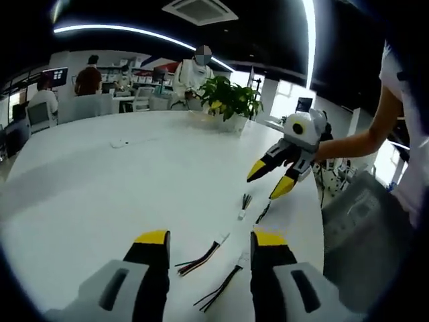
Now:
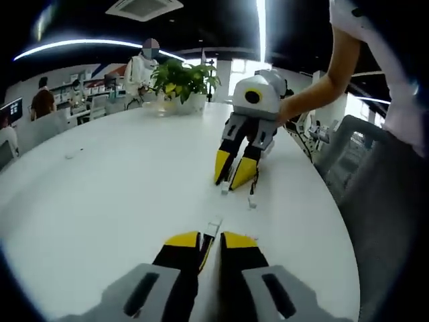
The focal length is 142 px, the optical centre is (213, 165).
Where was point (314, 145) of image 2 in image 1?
[340, 185]
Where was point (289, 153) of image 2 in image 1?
[305, 193]
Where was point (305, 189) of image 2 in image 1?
[304, 229]
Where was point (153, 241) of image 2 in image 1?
[179, 235]
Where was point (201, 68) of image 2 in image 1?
[247, 91]
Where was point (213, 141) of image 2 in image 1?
[243, 167]
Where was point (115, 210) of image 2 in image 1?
[154, 205]
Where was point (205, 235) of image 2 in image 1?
[214, 242]
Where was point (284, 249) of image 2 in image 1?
hidden
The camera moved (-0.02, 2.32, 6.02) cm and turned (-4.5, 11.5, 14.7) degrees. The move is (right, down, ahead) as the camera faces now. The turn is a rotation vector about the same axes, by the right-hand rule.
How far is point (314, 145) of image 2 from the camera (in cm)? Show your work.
In image 1: (340, 185)
Lens distortion: too large to triangulate
Estimated depth ≈ 281.9 cm
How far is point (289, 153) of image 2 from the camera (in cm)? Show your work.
In image 1: (305, 193)
Lens distortion: too large to triangulate
Estimated depth ≈ 34.9 cm
